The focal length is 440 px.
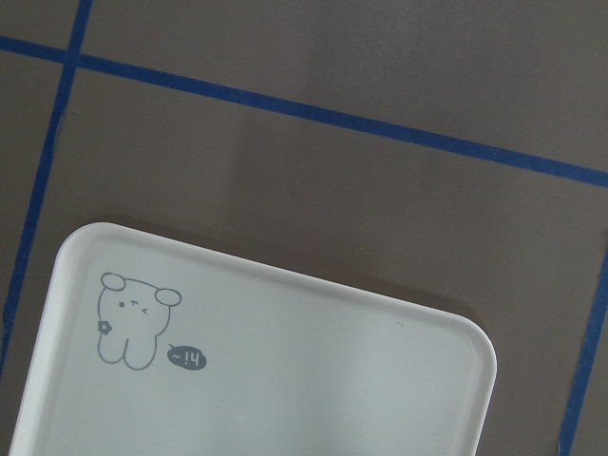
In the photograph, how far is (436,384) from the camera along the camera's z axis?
0.304 m

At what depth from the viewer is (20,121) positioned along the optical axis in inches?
12.70

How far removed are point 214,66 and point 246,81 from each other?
2.6 centimetres

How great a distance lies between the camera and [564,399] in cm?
30.1

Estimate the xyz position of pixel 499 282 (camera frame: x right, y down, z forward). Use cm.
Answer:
(13.5, 3.9, 30.3)

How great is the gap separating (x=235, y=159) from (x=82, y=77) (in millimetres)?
128

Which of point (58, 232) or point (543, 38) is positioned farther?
point (58, 232)

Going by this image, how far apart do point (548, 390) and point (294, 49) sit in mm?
297

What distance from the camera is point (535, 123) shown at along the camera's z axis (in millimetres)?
301

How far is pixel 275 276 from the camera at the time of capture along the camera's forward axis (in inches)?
12.13

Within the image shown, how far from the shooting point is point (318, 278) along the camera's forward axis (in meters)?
0.306

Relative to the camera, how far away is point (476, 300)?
304mm

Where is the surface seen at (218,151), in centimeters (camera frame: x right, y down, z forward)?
(-6.2, -5.4, 31.4)

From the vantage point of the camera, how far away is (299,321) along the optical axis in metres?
0.309

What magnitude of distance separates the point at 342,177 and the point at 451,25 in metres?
0.129

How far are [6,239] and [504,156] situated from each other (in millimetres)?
365

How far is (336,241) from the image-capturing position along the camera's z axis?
1.016 ft

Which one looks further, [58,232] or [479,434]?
[58,232]

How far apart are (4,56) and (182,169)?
0.525 feet

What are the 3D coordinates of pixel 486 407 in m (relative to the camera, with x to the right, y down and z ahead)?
(0.125, 0.124, 0.299)
